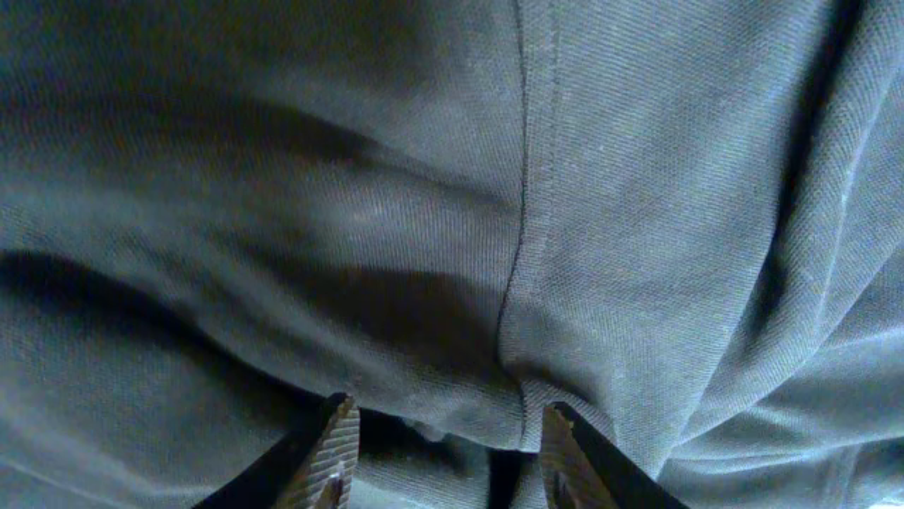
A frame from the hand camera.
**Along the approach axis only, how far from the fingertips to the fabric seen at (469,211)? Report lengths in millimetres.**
28 millimetres

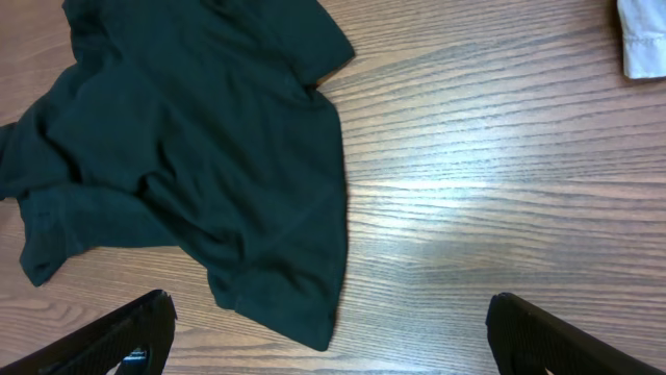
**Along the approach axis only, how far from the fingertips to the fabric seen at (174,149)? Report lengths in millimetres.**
296 millimetres

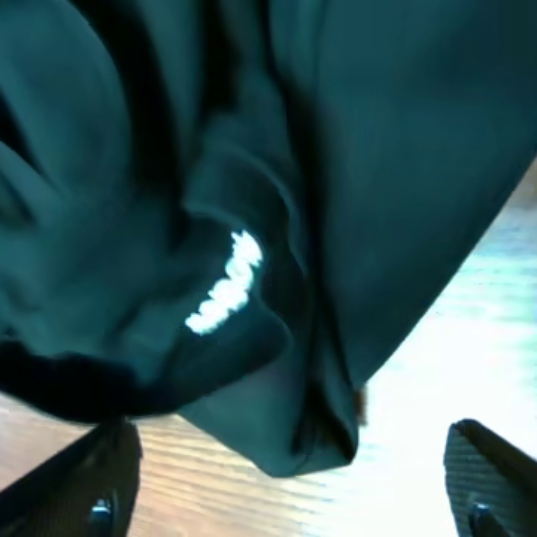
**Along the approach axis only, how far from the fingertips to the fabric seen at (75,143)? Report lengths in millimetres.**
42 millimetres

